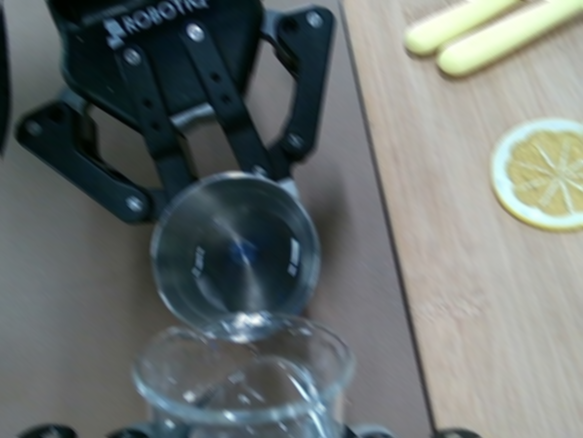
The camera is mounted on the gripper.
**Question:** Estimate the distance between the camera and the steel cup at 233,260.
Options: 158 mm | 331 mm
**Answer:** 158 mm

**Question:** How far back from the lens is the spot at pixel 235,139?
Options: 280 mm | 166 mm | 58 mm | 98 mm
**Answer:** 166 mm

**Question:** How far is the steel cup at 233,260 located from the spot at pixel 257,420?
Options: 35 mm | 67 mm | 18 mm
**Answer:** 67 mm

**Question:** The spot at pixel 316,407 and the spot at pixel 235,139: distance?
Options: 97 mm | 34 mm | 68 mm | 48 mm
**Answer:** 97 mm

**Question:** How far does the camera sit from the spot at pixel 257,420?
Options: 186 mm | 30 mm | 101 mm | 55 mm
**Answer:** 101 mm

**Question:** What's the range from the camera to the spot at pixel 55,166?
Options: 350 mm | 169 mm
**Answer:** 169 mm

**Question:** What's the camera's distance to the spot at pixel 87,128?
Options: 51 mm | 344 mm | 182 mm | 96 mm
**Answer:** 182 mm

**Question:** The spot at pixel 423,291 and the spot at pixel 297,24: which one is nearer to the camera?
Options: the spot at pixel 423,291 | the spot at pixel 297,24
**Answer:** the spot at pixel 297,24

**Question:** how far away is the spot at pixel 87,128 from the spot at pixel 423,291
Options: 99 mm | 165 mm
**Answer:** 165 mm

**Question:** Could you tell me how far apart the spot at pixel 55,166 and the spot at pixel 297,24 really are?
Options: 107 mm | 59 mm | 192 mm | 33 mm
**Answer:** 107 mm

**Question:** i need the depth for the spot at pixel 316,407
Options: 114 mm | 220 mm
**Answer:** 114 mm

